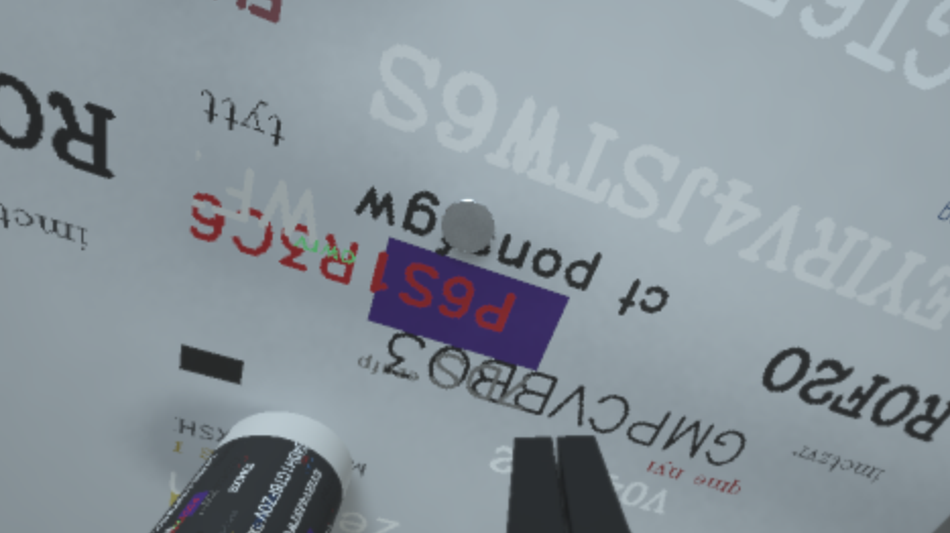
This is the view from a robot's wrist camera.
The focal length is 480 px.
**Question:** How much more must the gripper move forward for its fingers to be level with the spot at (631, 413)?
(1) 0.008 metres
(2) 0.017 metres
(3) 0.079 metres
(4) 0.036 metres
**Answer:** (3)

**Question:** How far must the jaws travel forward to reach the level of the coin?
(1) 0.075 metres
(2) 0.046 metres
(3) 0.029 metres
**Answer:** (1)

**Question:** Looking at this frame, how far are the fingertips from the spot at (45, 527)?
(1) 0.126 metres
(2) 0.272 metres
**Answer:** (2)

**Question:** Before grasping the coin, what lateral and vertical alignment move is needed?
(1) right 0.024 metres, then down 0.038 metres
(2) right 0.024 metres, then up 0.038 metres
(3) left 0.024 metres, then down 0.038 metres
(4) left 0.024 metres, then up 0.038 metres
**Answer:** (4)

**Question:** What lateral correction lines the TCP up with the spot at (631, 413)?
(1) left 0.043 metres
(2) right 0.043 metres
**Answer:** (2)

